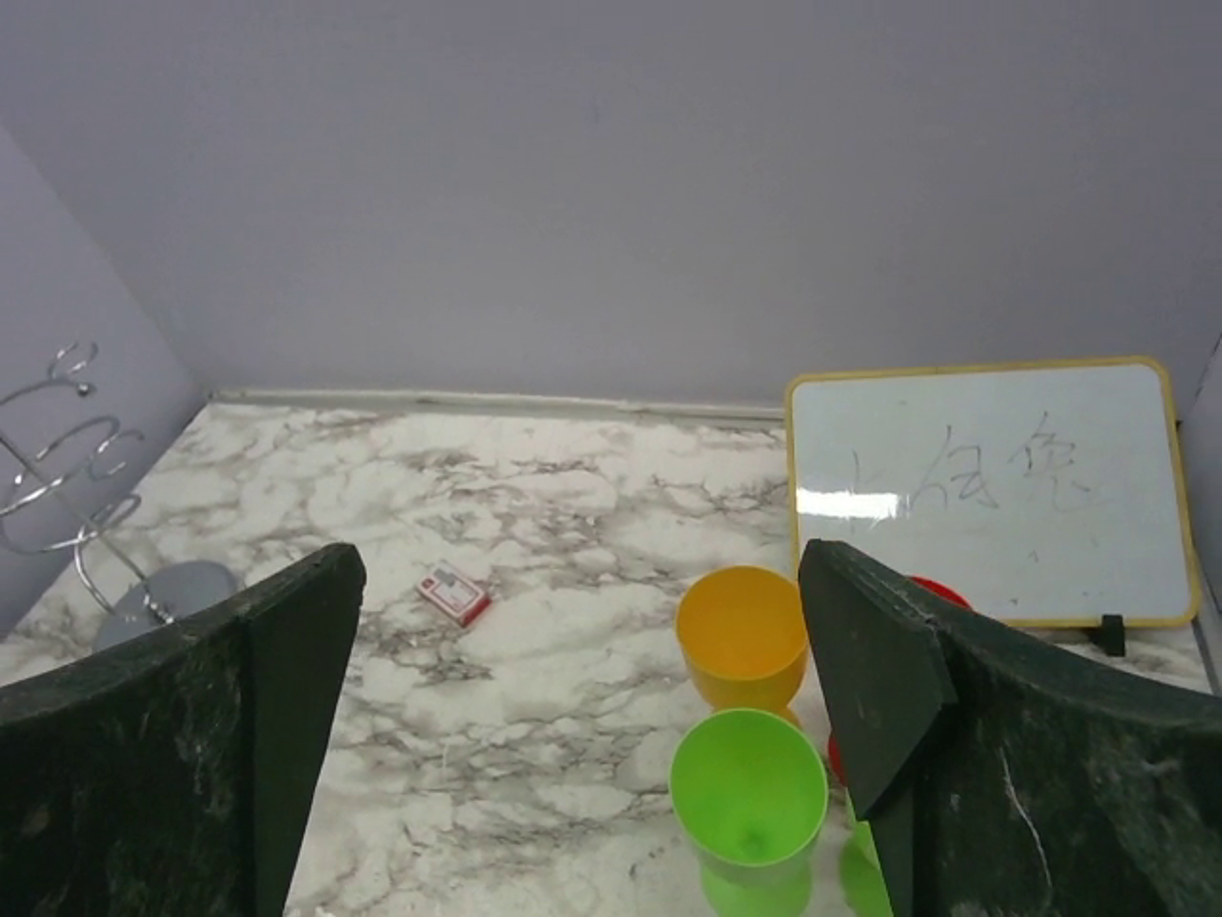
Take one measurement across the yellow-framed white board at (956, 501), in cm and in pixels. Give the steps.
Actual size ≈ 29.8 cm
Edges: (791, 510), (1182, 489)
Apparent size = √((1182 − 791)² + (510 − 489)²) = 392 px
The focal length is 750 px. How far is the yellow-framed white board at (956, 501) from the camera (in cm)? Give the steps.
Depth = focal length × actual size ÷ apparent size = 750 × 29.8 ÷ 392 = 57.0 cm
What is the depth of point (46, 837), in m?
0.065
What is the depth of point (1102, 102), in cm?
54.7
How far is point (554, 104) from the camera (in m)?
0.648
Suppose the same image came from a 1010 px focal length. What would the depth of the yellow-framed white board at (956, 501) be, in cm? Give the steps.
Depth = focal length × actual size ÷ apparent size = 1010 × 29.8 ÷ 392 = 76.8 cm
